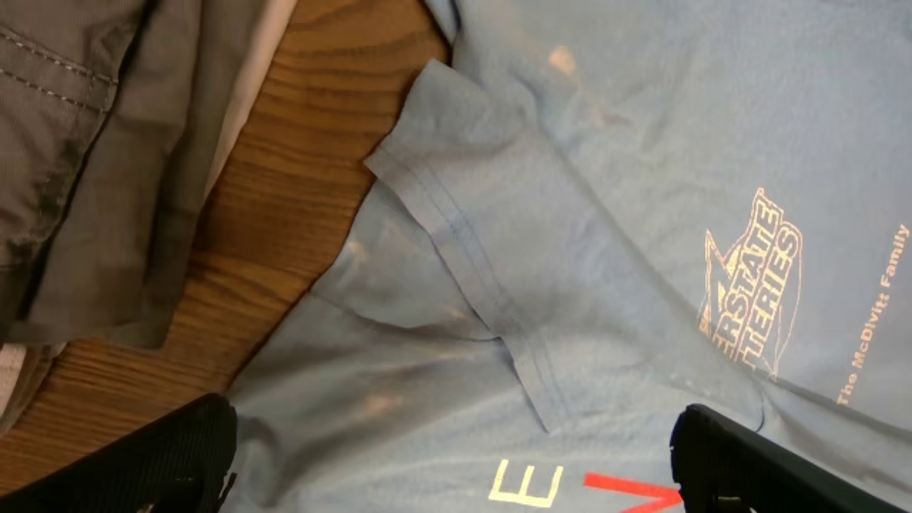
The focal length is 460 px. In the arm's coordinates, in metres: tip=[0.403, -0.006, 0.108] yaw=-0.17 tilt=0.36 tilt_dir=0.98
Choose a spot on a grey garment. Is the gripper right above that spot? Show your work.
Grey garment: at (106, 287)
Where the gripper would land: (417, 299)
Gap right in the image ~ -0.093 m
Gap up in the image ~ 0.020 m
Image right, in the arm's axes = (cos(yaw), sin(yaw)) = (cos(-0.17), sin(-0.17)) = (0.986, -0.169)
Image up, in the arm's axes = (-sin(yaw), cos(yaw)) = (0.169, 0.986)
Move = gap right * image right + gap up * image up = -0.093 * (0.986, -0.169) + 0.020 * (0.169, 0.986) = (-0.088, 0.035) m
Goal = tip + move = (0.403, -0.006) + (-0.088, 0.035) = (0.315, 0.029) m
Distance to move = sqrt((-0.088)**2 + 0.035**2) = 0.095 m
Lined up (within 0.02 m)? 0.095 >= 0.02, so no
